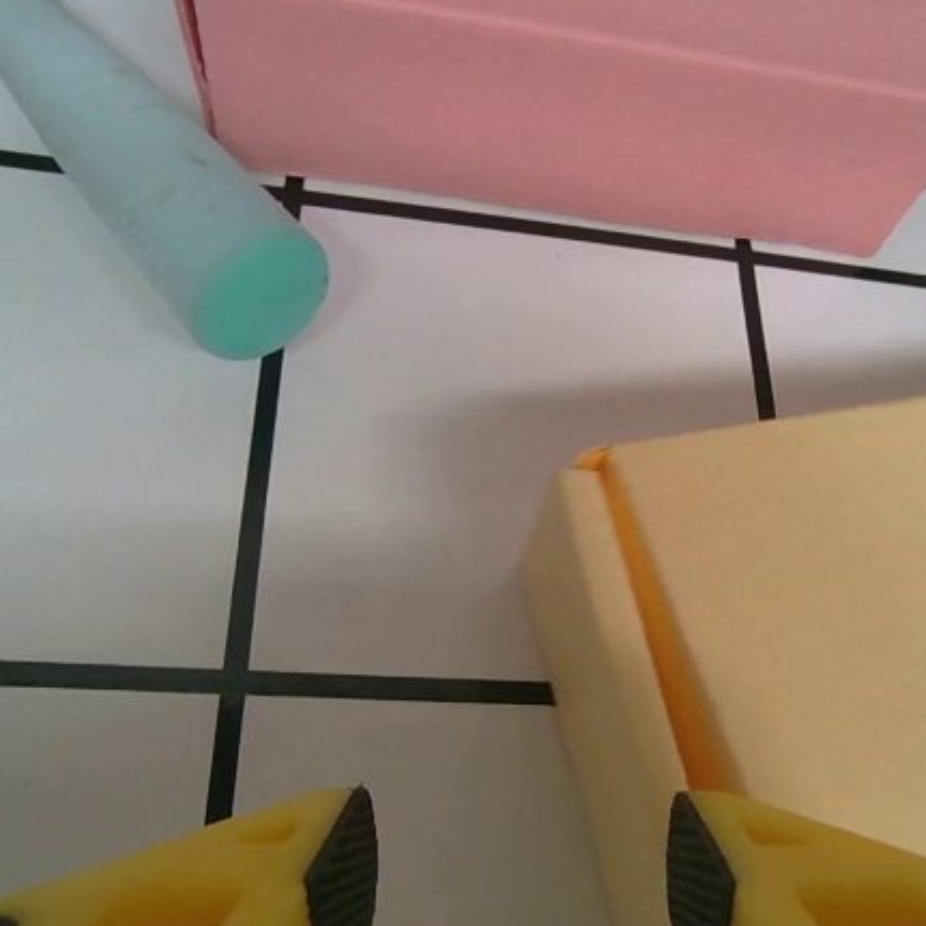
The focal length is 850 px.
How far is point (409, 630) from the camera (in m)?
0.144
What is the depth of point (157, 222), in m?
0.131
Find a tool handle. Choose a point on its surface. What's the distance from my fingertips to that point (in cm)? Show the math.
Where the fingertips would meet: at (522, 830), depth ≈ 9.4 cm
Tool handle: at (239, 269), depth ≈ 12.9 cm
Forward = object depth - fingertip depth = 12.9 - 9.4 = 3.5 cm
Right of the fingertips ≈ -4.2 cm
Down from the fingertips ≈ -7.2 cm
Total distance = √(forward² + right² + down²) = √(3.5² + (-4.2)² + (-7.2)²) = 9.0 cm
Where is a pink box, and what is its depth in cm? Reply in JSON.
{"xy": [768, 119], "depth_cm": 16.4}
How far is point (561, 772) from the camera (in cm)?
14.0
